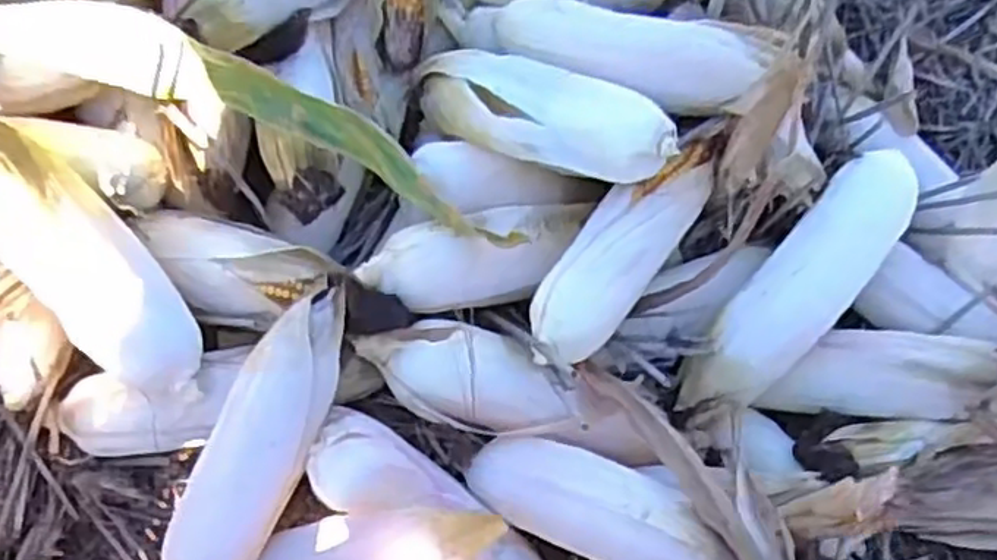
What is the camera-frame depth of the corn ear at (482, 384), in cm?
59.5
